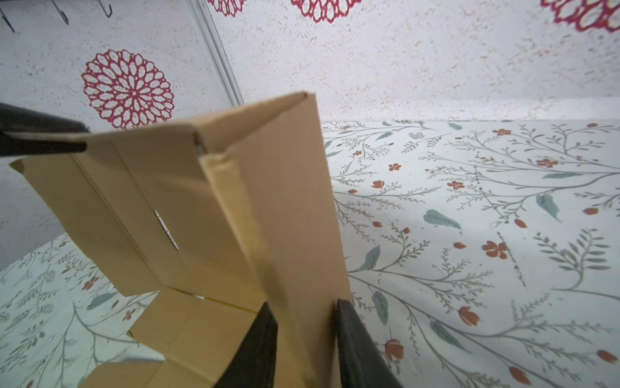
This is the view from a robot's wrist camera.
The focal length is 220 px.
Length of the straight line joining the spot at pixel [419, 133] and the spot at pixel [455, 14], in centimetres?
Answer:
The actual distance between the spot at pixel [419, 133] and the spot at pixel [455, 14] is close to 16 cm.
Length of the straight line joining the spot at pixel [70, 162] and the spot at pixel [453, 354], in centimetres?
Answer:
The actual distance between the spot at pixel [70, 162] and the spot at pixel [453, 354] is close to 27 cm.
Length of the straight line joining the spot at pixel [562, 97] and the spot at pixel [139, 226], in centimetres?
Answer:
The actual distance between the spot at pixel [562, 97] and the spot at pixel [139, 226] is close to 52 cm.
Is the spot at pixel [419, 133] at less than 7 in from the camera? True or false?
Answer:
false
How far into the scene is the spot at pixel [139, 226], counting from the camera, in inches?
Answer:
From the lens, the spot at pixel [139, 226] is about 7 in away.
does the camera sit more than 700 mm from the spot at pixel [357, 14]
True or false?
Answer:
false
